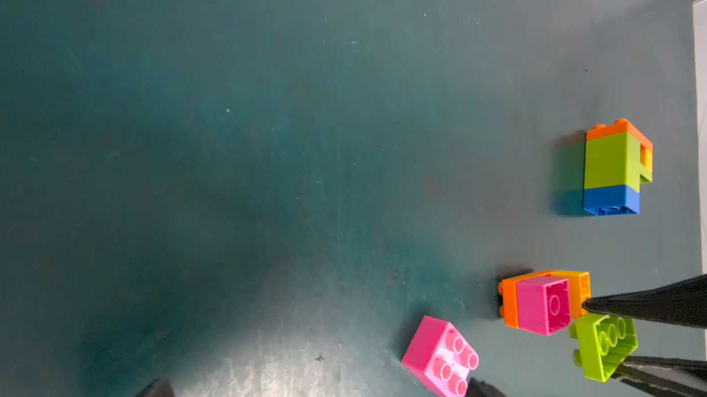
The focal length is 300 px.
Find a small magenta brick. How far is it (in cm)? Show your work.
Position in the image: (439, 358)
Opposite edges: (411, 342), (470, 372)
Size in pixels = √((470 - 411)² + (372 - 342)²) = 66 px
Actual size ≈ 3.6 cm
Depth = focal length × actual size / size in pixels = 300 × 3.6 / 66 = 16.4 cm
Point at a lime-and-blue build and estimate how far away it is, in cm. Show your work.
Position in the image: (619, 150)
Opposite edges: (585, 166), (652, 169)
Size in pixels = √((652 - 585)² + (169 - 166)²) = 67 px
Actual size ≈ 6.1 cm
Depth = focal length × actual size / size in pixels = 300 × 6.1 / 67 = 27.3 cm
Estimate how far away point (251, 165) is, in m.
0.136
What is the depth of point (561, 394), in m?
0.256
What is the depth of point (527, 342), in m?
0.234
